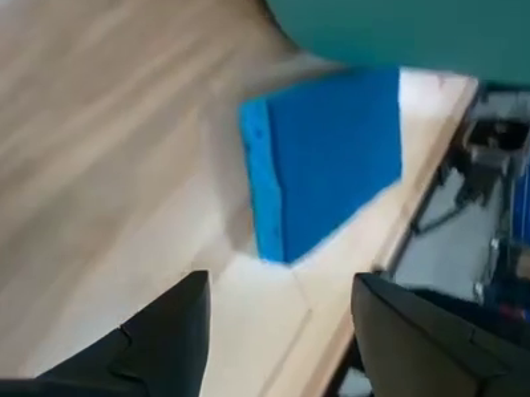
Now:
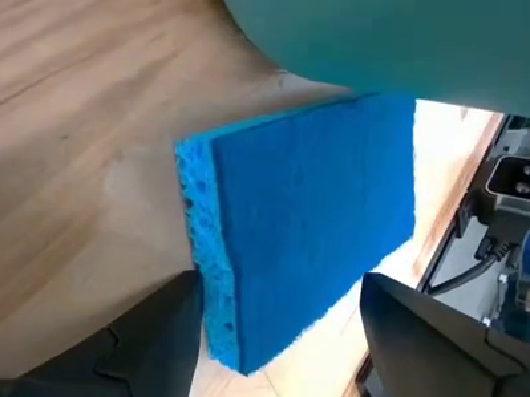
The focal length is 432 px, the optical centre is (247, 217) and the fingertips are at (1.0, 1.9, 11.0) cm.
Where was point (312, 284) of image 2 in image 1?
[331, 205]
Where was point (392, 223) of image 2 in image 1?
[384, 165]
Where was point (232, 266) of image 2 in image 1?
[280, 186]
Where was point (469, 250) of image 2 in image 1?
[450, 196]
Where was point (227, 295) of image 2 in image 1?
[276, 207]
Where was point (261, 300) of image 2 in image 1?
[298, 212]
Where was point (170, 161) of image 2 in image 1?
[232, 119]
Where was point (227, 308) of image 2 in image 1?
[275, 216]
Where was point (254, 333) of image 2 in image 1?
[293, 235]
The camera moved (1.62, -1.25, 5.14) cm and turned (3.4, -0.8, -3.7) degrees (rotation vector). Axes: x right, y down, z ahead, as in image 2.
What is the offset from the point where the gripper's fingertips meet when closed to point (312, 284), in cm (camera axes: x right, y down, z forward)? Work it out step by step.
Same point in image 1: (331, 205)
Lens distortion: small
Without the rotation = (331, 205) rotated by (-3.4, 0.8, 3.7) degrees = (337, 236)
Shift in y = 236 - 284 = -48 px
Pixels from centre = 236 - 217 = 19 px
Depth = (focal length × move down - pixels from centre × move ahead) / shift = (432 × (-1.25) - 19 × 5.14) / (-48) = (-540 - 97.66) / (-48) = -637.66 / (-48) = 13.3 cm
Right of the camera = (x - centre x) × depth / focal length = (312 - 247) × 13.3 / 432 = 2.0 cm
Down from the camera = (y - centre y) × depth / focal length = (284 - 217) × 13.3 / 432 = 2.1 cm
Offset = (right, down, depth) - fingertips = (2.0, 2.1, 13.3) - (1.0, 1.9, 11.0) = (1.0, 0.2, 2.3) cm
Between the fingers? no
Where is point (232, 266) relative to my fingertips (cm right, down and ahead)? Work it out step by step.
Same point in image 1: (280, 186)
Lens distortion: small
Without the rotation = (280, 186) rotated by (-3.4, 0.8, 3.7) degrees = (287, 214)
Shift in x = 287 - 232 = 55 px
Pixels from centre = 287 - 247 = 40 px
Depth = (focal length × move right - pixels from centre × move ahead) / shift = (432 × 1.62 - 40 × 5.14) / 55 = (699.84 - 205.6) / 55 = 494.24 / 55 = 9.0 cm
Right of the camera = (x - centre x) × depth / focal length = (232 - 247) × 9.0 / 432 = -0.3 cm
Down from the camera = (y - centre y) × depth / focal length = (266 - 217) × 9.0 / 432 = 1.0 cm
Offset = (right, down, depth) - fingertips = (-0.3, 1.0, 9.0) - (1.0, 1.9, 11.0) = (-1.3, -0.9, -2.0) cm
Between the fingers? maybe
